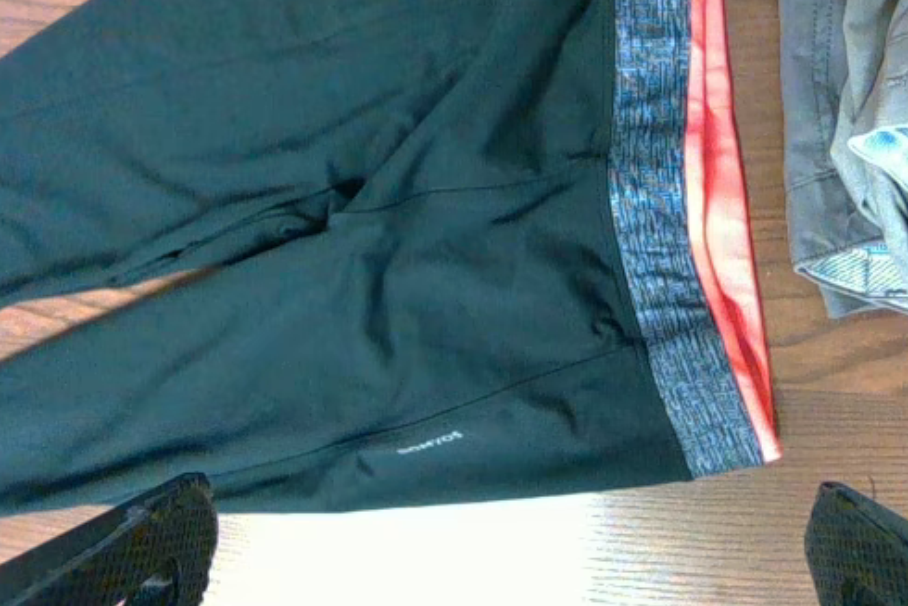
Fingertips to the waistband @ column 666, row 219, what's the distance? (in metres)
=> 0.249
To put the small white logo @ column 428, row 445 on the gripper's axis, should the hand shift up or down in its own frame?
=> down
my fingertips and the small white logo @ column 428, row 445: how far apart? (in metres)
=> 0.268
